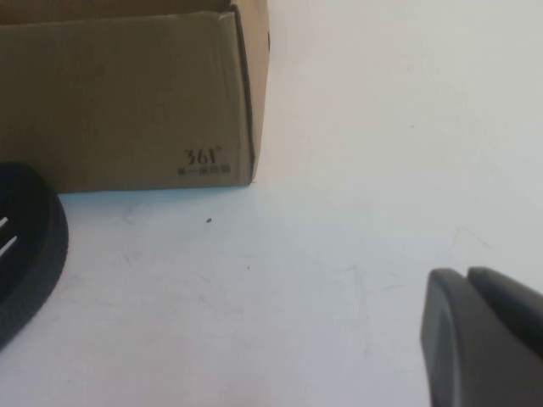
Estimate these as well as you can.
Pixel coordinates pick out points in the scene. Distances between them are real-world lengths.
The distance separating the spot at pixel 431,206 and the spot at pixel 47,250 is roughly 258 mm.
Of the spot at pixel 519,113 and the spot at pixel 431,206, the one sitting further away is the spot at pixel 519,113.
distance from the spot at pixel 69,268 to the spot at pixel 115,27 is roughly 156 mm
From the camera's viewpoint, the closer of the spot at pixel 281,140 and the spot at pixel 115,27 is the spot at pixel 115,27.
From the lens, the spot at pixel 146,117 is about 353 mm away.
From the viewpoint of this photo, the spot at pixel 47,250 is 321 mm away.
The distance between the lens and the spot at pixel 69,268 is 340 mm.
